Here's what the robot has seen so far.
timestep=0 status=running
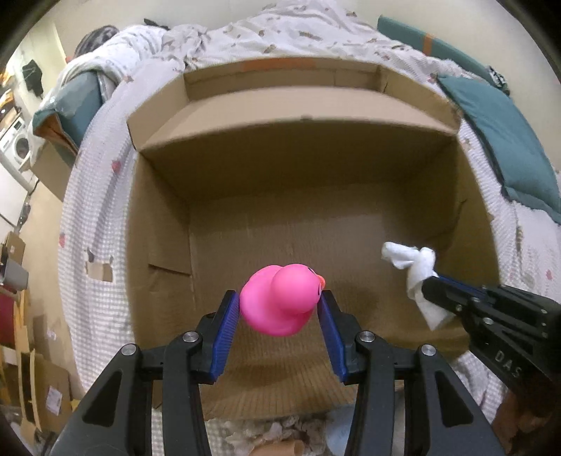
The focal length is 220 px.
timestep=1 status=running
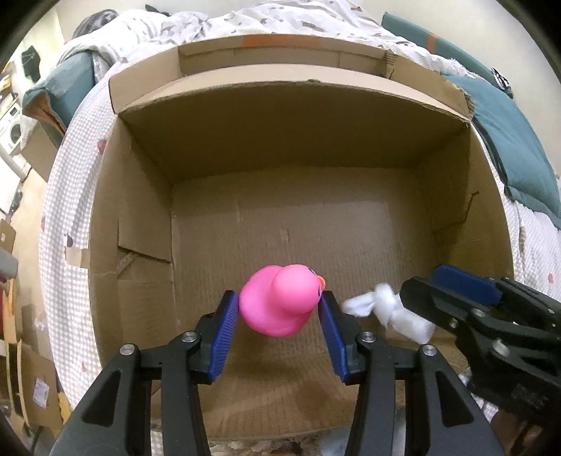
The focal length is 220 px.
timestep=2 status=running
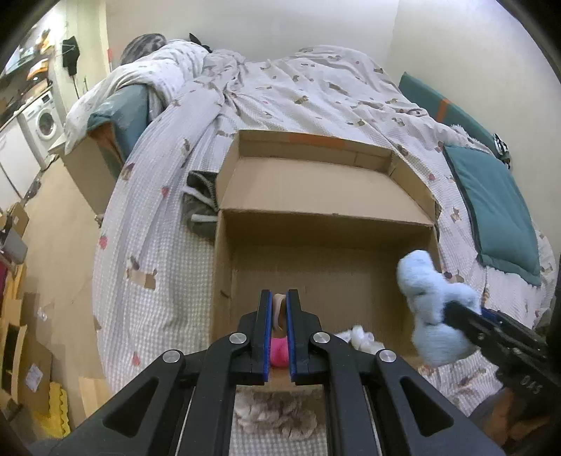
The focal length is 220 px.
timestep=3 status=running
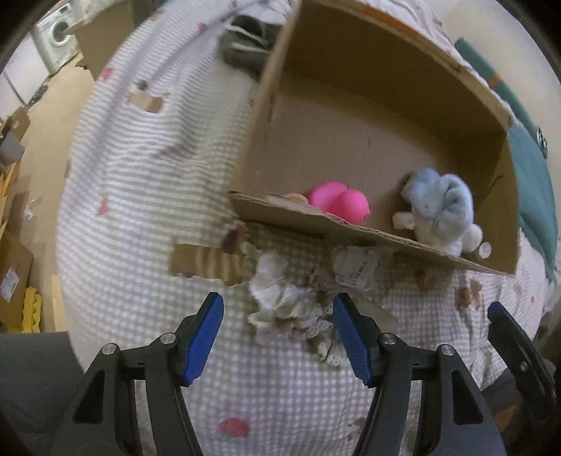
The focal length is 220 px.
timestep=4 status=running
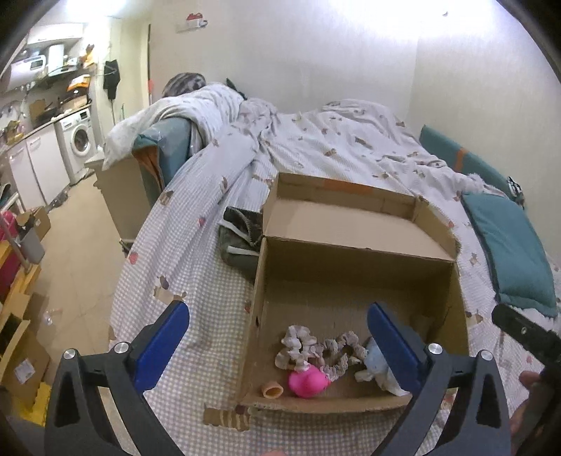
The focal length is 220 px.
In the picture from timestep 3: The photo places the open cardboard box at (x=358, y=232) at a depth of 9.6 cm.
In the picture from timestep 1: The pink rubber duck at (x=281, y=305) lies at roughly 10.7 cm from the camera.
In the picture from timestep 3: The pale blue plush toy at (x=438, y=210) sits 15.3 cm from the camera.
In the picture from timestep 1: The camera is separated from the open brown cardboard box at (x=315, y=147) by 16.8 cm.
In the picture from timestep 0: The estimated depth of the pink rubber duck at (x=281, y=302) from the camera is 10.6 cm.
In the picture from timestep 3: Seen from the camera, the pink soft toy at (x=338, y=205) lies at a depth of 15.8 cm.
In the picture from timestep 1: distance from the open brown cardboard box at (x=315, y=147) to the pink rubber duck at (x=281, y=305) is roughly 13.0 cm
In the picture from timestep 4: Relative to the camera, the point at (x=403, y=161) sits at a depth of 78.6 cm.
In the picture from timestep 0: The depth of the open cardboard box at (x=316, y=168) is 19.3 cm.
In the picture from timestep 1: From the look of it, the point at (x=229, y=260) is 18.1 cm from the camera.
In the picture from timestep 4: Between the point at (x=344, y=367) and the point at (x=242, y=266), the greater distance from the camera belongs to the point at (x=242, y=266).
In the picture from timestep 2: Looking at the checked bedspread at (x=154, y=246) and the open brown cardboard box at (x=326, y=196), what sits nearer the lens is the open brown cardboard box.
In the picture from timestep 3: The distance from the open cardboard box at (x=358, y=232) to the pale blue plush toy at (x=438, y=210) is 12.3 cm.
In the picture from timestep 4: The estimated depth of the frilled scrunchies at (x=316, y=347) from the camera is 25.7 cm.
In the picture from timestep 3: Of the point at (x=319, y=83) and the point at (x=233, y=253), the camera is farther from the point at (x=319, y=83).
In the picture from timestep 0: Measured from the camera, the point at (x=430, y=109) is 16.2 cm away.
